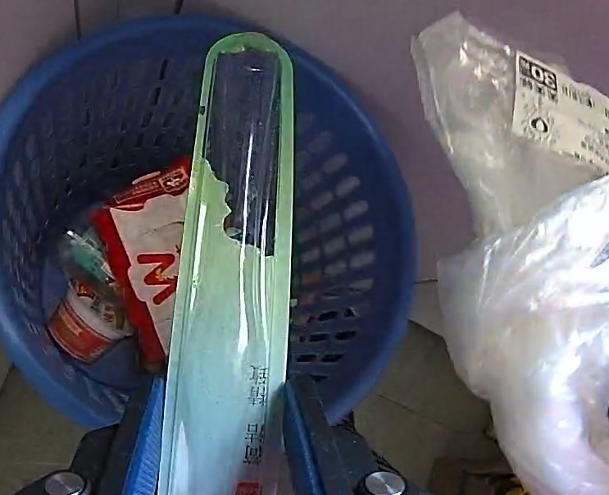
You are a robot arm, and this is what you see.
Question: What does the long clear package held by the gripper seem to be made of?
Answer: Clear plastic

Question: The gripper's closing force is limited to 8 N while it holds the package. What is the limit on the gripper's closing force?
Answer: The closing force is limited to 8 N.

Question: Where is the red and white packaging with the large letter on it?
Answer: Inside the blue bin

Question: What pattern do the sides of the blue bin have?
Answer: The sides have rows of small elongated holes.

Question: Say which is nearer to the lens: the tiled floor seen at <20, 466> or the small red-labelled cup seen at <82, 321>.
Answer: the small red-labelled cup

